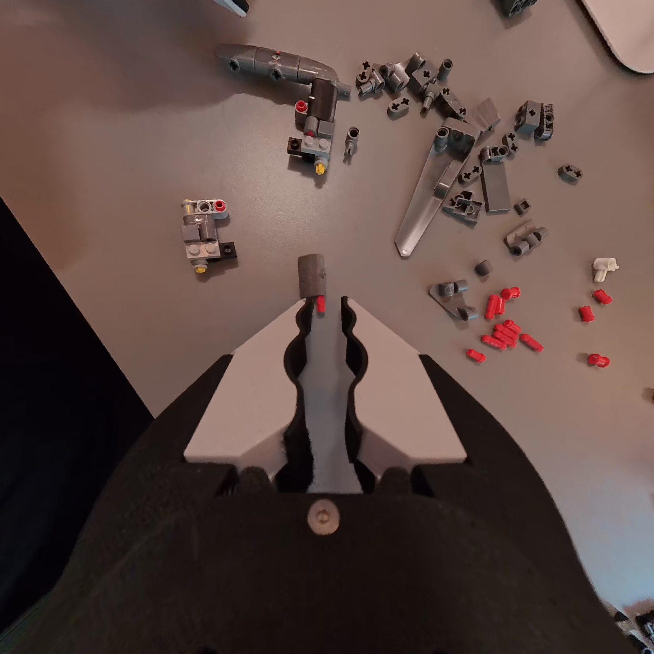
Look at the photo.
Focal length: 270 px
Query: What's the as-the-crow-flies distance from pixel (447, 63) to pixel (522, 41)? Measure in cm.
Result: 6.7
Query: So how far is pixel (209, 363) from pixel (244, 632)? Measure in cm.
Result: 12.9
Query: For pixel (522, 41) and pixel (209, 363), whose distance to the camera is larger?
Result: pixel (522, 41)
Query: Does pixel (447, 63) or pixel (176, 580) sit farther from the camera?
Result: pixel (447, 63)
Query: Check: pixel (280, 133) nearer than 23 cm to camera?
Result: yep
